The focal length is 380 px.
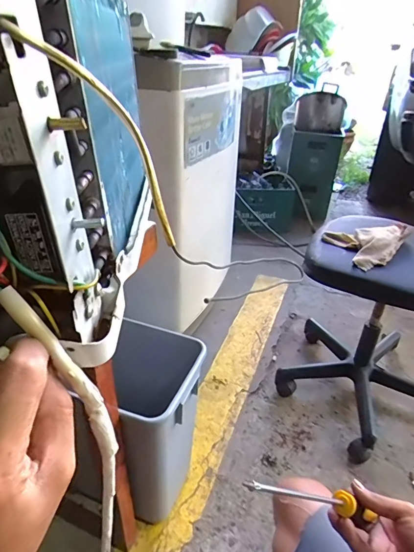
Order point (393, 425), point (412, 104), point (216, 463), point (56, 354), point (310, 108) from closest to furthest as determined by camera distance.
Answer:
point (56, 354), point (216, 463), point (393, 425), point (412, 104), point (310, 108)

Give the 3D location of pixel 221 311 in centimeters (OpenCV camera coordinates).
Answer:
(5.8, 14.4, 152.6)

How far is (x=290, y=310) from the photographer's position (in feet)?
5.249

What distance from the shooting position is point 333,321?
5.006ft

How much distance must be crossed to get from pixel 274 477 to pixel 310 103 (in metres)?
1.818

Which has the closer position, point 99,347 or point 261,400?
point 99,347

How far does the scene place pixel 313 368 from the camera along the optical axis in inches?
47.11

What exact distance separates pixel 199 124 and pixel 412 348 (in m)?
1.065

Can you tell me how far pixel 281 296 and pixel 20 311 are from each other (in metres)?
1.524

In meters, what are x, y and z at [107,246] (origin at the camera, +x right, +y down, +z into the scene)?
(-0.079, -0.024, 0.304)

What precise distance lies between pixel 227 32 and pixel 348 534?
7.807ft

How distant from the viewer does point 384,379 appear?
116.5 cm

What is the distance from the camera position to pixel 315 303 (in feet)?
5.267

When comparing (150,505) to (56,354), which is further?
(150,505)

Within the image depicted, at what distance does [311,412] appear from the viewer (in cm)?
116.0

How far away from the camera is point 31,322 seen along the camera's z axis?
0.220 meters

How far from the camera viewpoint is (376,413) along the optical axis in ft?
3.742

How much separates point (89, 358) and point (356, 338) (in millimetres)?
1390

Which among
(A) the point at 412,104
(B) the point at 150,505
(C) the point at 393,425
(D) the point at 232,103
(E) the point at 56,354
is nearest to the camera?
(E) the point at 56,354

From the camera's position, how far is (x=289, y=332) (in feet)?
4.762

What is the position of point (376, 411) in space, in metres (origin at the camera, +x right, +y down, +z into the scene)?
(0.509, 0.407, 1.149)

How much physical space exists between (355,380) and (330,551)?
703 mm
